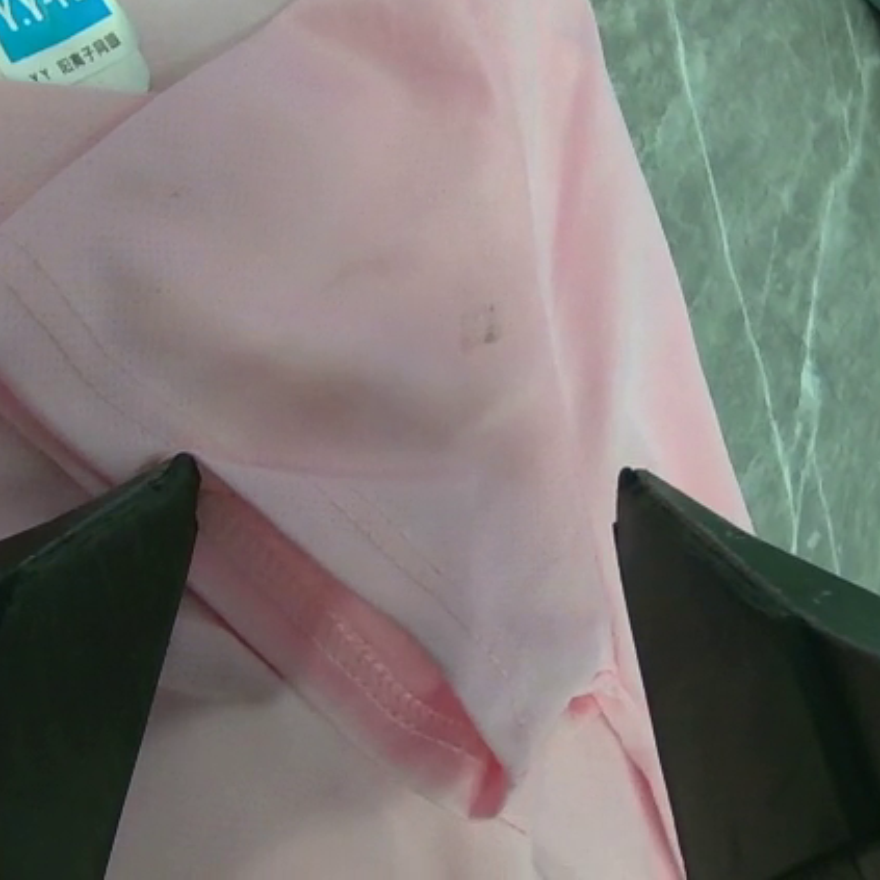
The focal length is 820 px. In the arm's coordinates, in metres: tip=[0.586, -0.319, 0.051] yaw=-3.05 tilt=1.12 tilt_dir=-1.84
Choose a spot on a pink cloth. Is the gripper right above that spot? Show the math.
Pink cloth: at (356, 267)
Spot straight below the gripper: (348, 482)
Gap right in the picture ≈ -0.001 m
Gap up in the picture ≈ 0.044 m
Picture right, in the arm's axes = (cos(yaw), sin(yaw)) = (cos(-3.05), sin(-3.05)) = (-0.996, -0.091)
Picture up, in the arm's axes = (-sin(yaw), cos(yaw)) = (0.091, -0.996)
Move = gap right × picture right + gap up × picture up = -0.001 × (-0.996, -0.091) + 0.044 × (0.091, -0.996) = (0.005, -0.044) m
New position = tip + move = (0.586, -0.319) + (0.005, -0.044) = (0.591, -0.363) m
Length of the move = √(0.005² + (-0.044)²) = 0.044 m
Lined up (within 0.02 m)? 0.044 ≥ 0.02, so no
